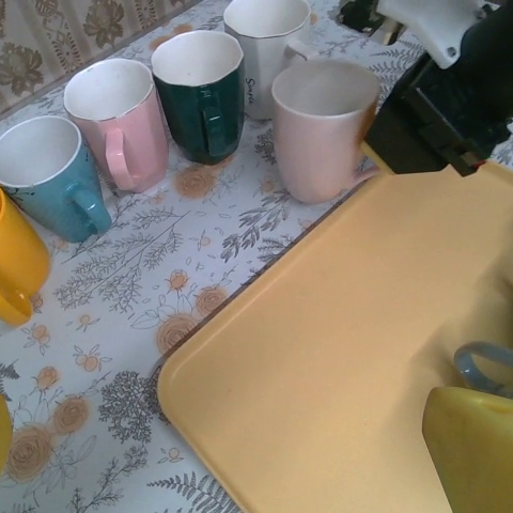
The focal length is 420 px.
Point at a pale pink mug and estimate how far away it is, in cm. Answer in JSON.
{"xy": [324, 128], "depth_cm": 29.7}
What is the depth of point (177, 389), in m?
0.33
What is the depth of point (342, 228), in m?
0.39
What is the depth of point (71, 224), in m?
0.38
